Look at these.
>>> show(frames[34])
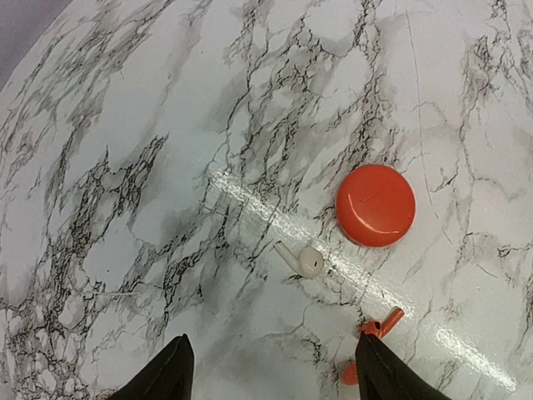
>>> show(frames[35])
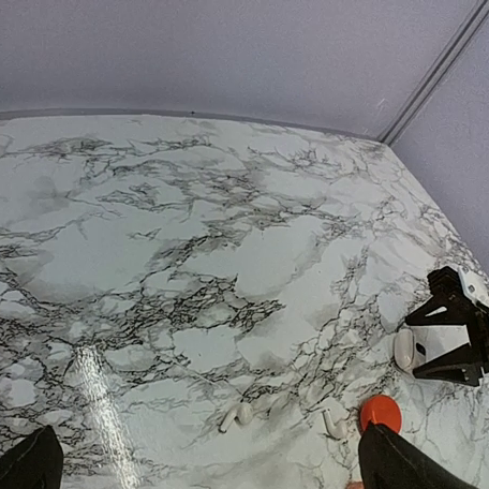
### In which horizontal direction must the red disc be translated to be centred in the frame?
left

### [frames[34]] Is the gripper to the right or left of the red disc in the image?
left

